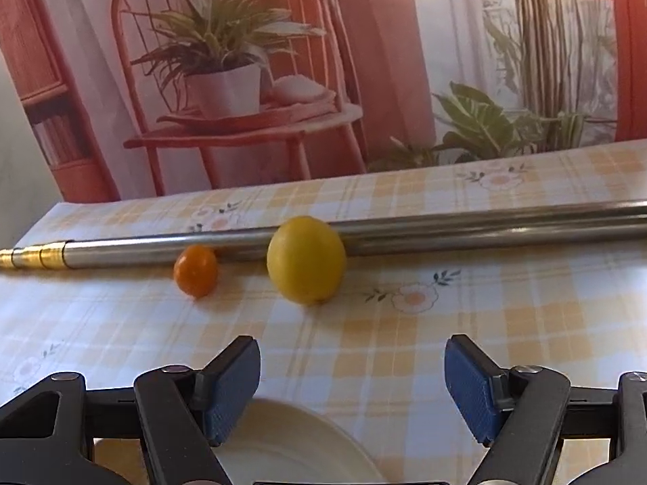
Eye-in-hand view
Suppose the picture is spun 180°: on which side of the small orange at (195, 268) does the lemon land, right or left?
left
Going straight to the lemon from the small orange at (195, 268), does the wrist move toward the image's right or left side?
right
